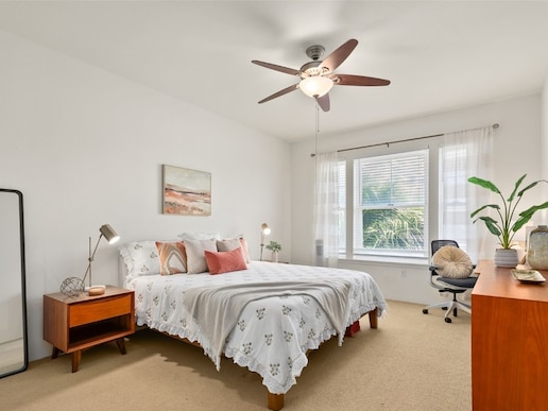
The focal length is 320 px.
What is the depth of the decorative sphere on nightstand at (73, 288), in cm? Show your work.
Edges: (59, 286), (83, 286)
True span ≈ 21.1 cm
Apparent span = 83 - 59 = 24 px
Distance from the camera = focal length × true span / apparent span = 320 × 21.1 / 24 = 281.3 cm
